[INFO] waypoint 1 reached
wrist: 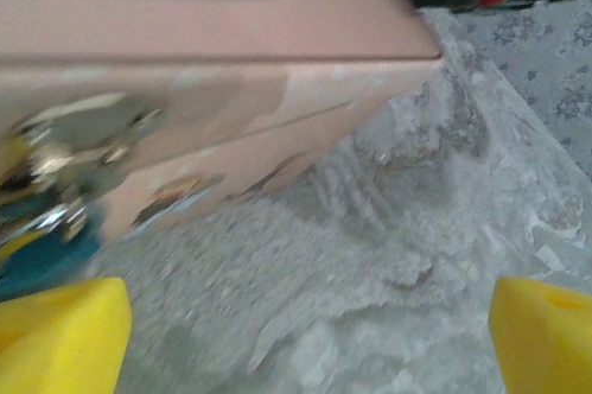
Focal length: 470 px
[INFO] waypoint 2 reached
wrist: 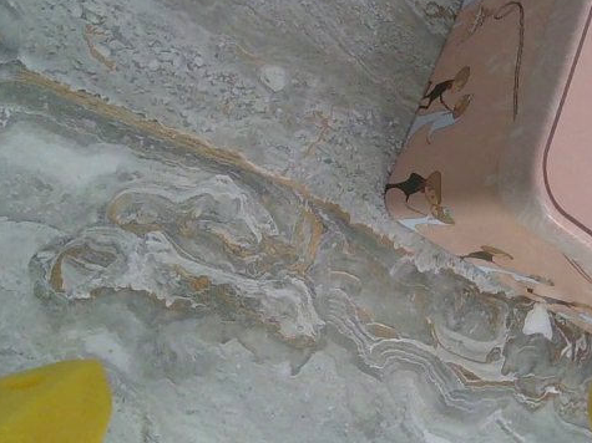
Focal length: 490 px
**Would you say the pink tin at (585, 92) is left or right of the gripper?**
right

